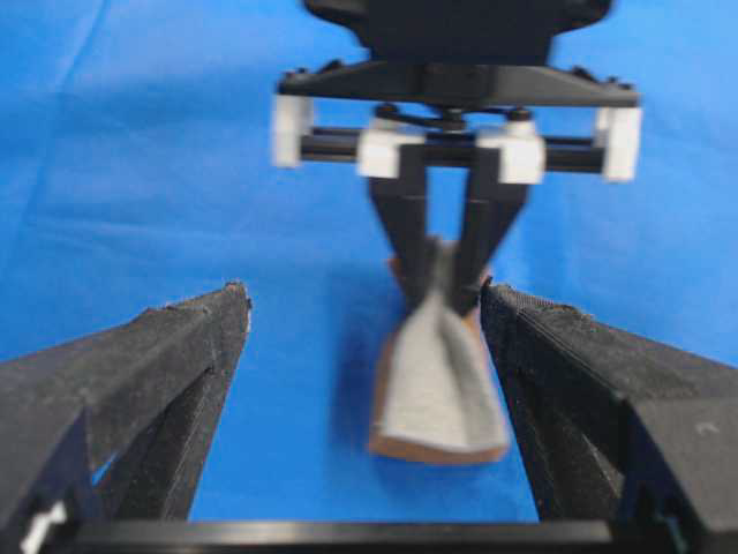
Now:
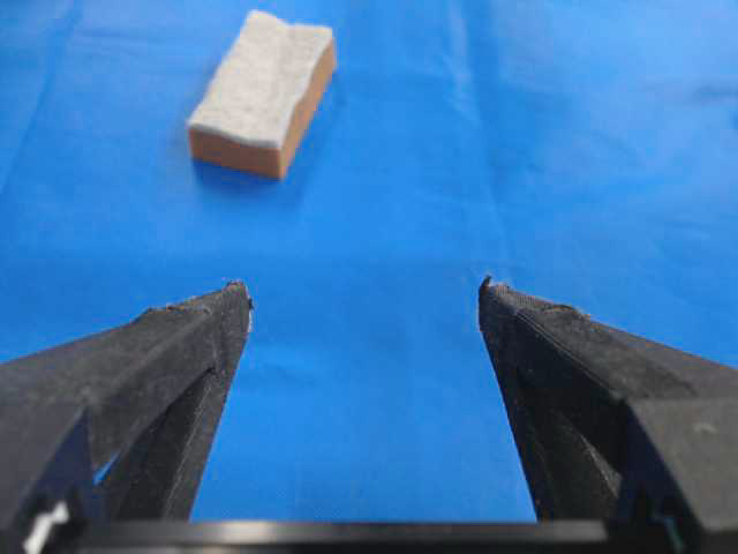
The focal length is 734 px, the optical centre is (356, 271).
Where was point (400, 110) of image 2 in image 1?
hidden
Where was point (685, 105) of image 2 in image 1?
out of view
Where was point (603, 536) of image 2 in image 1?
on the gripper
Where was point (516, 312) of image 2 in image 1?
on the gripper
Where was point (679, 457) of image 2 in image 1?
on the gripper
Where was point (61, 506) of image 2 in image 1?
on the gripper
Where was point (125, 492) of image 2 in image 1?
on the gripper
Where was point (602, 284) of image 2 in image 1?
out of view
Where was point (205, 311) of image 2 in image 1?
on the gripper
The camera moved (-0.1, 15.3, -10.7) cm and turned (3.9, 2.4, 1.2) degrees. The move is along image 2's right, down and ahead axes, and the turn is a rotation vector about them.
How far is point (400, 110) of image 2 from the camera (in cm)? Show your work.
Same point in image 1: hidden, so can't triangulate
Depth: about 46.4 cm
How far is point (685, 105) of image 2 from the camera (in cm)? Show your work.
Same point in image 1: out of view, so can't triangulate
Depth: about 48.3 cm
